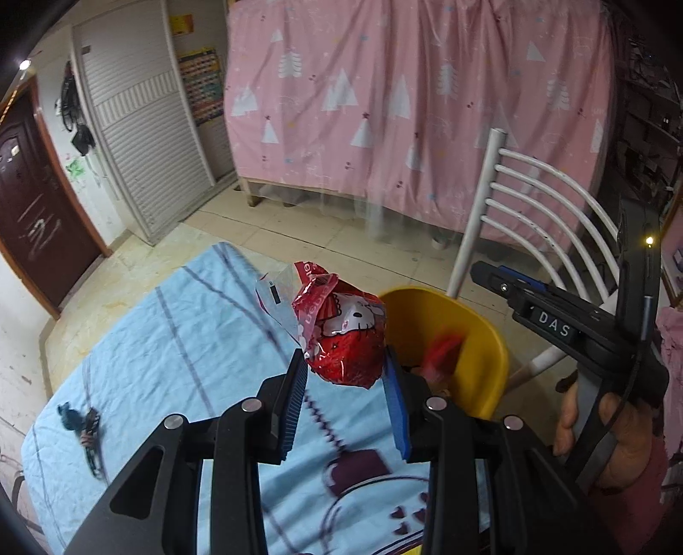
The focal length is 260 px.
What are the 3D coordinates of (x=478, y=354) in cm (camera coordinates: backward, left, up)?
(-35.7, -20.7, -9.9)

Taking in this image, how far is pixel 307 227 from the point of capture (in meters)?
1.55

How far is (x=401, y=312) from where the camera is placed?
41.6 cm

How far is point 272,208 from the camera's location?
1731 mm

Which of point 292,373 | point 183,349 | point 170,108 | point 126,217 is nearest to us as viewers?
point 292,373

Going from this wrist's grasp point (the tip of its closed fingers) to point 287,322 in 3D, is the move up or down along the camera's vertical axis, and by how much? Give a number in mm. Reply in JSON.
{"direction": "up", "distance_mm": 21}

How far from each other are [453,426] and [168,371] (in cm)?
25.2

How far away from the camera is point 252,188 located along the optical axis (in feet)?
5.50

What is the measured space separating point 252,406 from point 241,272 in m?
0.23

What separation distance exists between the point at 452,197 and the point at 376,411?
110.9cm

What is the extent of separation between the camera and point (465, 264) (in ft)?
1.75

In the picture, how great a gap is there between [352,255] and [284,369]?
47.05 inches

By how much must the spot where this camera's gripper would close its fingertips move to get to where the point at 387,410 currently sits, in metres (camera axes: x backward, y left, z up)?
(-0.047, -0.033, -0.054)

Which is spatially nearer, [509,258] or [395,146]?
[395,146]

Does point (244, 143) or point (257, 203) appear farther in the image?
point (257, 203)

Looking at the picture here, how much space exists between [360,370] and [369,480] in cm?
10.9

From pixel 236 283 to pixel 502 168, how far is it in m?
0.46

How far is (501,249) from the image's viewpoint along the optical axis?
45.91 inches

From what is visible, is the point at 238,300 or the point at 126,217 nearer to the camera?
the point at 238,300

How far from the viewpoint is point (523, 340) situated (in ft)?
3.24

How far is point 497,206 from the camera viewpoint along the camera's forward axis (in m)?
0.40

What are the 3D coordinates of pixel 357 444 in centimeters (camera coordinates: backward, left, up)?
(-16.2, -1.0, -10.9)

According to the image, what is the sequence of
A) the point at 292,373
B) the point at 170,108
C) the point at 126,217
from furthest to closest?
the point at 126,217 → the point at 170,108 → the point at 292,373

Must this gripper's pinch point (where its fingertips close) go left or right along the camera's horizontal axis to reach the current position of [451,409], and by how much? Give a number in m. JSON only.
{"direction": "right", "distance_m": 0.035}

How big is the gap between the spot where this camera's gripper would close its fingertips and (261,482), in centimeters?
11.7

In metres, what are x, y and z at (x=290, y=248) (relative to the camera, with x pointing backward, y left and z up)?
(-1.444, 0.295, 0.236)

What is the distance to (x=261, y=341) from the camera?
0.23 metres
